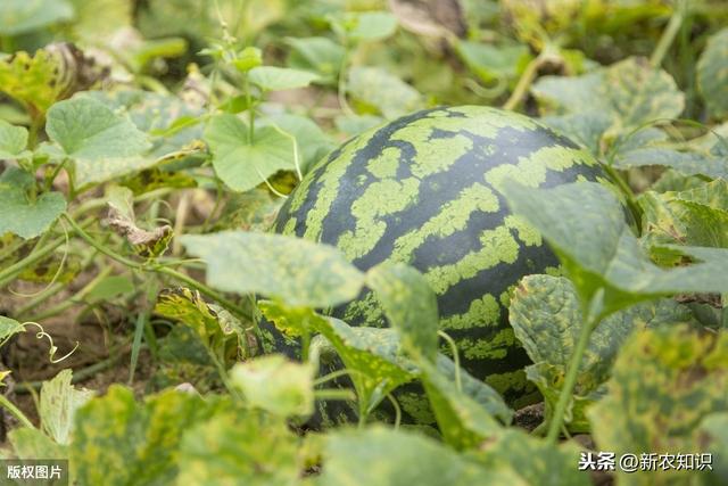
Range to the plant stem at [569, 381]?

32.6 inches

Could you tell me the width of the leaf with spots at [561, 332]?

4.1 inches

Could a parallel gripper set to 6 inches close around the watermelon at [443, 222]?

no

Taking depth into account, what's the distance between the leaf with spots at [561, 332] and the watermelon at [443, 222]?

4.5 inches

What distance is the leaf with spots at [561, 332] from the camera at?

37.8 inches

